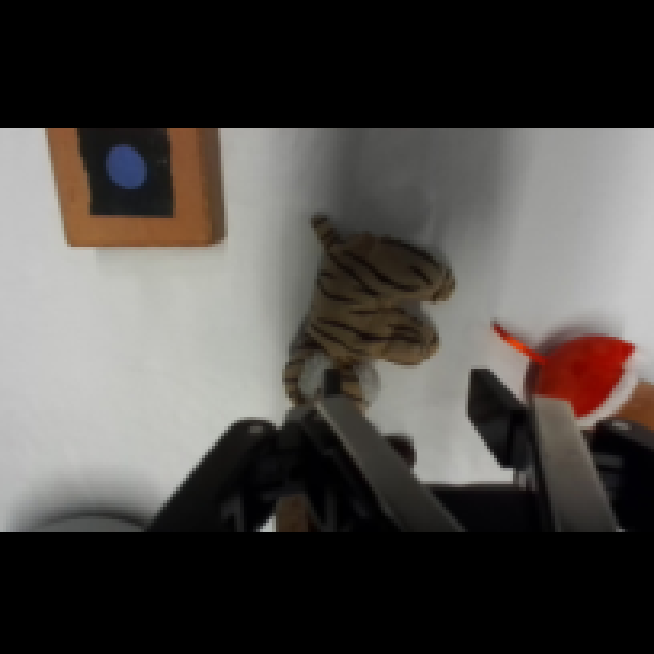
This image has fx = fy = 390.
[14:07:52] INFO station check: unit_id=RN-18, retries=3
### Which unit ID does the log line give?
RN-18

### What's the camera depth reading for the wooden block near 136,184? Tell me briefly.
Along the camera's viewing axis, the wooden block near 136,184 is 23.2 cm out.

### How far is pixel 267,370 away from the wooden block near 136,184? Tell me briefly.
A straight line from pixel 267,370 to the wooden block near 136,184 would be 15.2 cm long.

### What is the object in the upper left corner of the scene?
A wooden block with a blue dot on black

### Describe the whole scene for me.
A striped plush animal lies on a white surface near the middle of the view, with a wooden block bearing a blue dot on a black patch at the upper left. A red and white object with a bit of orange is at the right. Dark gripper fingers reach in from the bottom, and part of a grey rounded object shows at the lower left.

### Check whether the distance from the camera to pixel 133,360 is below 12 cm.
No

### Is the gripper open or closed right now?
The gripper is open, with a gap between its two fingers.

